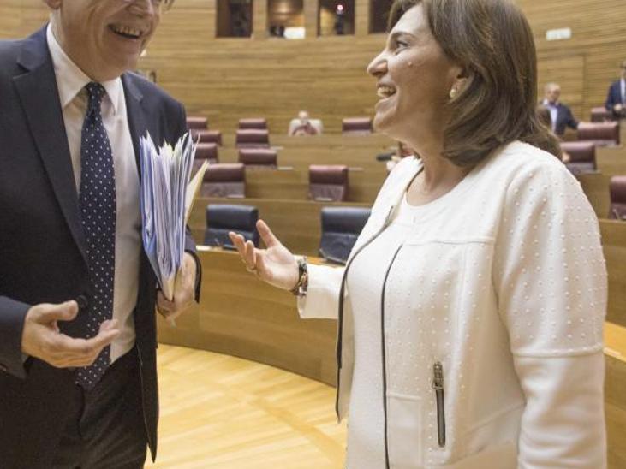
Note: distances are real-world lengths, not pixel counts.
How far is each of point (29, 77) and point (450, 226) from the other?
664 mm

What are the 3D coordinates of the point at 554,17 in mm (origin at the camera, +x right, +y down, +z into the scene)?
(3276, -2955, 9873)

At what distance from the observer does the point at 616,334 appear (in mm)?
2178

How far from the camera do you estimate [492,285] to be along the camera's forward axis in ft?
3.02

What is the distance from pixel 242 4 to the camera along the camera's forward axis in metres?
12.4

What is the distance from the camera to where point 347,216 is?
13.1ft

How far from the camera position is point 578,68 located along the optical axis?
9.76 m

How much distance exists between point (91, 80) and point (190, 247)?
1.11ft

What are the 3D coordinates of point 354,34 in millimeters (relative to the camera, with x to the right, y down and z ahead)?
(659, -3242, 11579)

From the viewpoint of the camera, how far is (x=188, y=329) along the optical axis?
4253 mm

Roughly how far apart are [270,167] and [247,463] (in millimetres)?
4205

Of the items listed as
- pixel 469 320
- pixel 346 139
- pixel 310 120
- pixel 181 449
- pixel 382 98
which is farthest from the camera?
pixel 310 120

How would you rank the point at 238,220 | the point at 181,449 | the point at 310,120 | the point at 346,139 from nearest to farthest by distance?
the point at 181,449 → the point at 238,220 → the point at 346,139 → the point at 310,120

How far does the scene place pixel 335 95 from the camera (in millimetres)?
11319

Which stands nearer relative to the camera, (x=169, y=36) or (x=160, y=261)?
(x=160, y=261)

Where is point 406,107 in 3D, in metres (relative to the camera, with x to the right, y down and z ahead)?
(0.13, -0.18, 1.04)

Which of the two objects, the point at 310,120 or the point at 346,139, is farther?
the point at 310,120

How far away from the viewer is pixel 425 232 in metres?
1.00

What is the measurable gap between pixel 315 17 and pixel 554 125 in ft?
17.5

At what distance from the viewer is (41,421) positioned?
1.04m

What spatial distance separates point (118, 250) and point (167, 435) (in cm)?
197

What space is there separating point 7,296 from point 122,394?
1.01ft

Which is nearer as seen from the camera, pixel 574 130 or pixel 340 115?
pixel 574 130
